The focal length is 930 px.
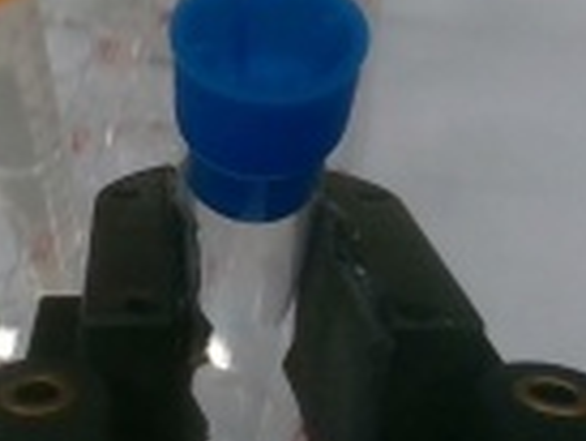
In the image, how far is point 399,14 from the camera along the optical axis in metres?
0.292

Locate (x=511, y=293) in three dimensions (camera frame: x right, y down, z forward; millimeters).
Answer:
(52, 18, 240)

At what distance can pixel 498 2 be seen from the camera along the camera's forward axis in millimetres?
297

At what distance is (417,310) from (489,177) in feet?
0.611

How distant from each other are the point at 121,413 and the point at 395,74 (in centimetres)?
21.5

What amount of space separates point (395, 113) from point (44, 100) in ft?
0.442

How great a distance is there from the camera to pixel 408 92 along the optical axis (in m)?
0.275

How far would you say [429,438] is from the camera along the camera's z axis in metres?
0.079

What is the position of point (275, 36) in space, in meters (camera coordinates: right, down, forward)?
(-0.001, -0.014, 0.072)

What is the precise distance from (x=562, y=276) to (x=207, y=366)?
0.165 meters

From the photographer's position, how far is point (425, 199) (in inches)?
10.01

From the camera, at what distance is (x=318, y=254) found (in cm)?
9.1

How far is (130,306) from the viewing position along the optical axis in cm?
7.7

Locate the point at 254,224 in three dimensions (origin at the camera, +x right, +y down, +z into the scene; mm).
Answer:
(-4, 0, 83)

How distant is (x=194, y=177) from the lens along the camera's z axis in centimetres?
8.1

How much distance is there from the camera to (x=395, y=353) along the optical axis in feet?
0.249

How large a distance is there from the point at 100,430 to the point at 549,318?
0.187 metres
